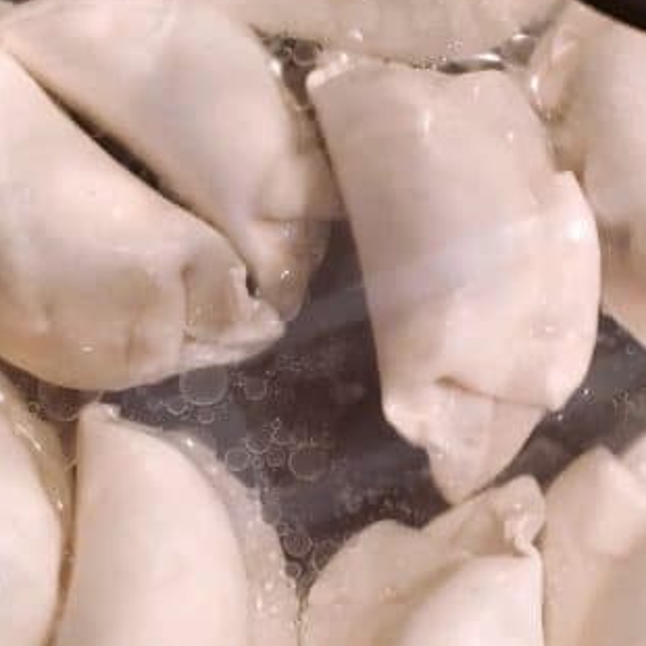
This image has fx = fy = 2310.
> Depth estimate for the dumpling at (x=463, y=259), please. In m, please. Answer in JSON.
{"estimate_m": 0.427}
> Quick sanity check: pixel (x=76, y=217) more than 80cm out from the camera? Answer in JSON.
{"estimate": false}
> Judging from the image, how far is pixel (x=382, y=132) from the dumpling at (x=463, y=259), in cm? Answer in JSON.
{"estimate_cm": 2.9}
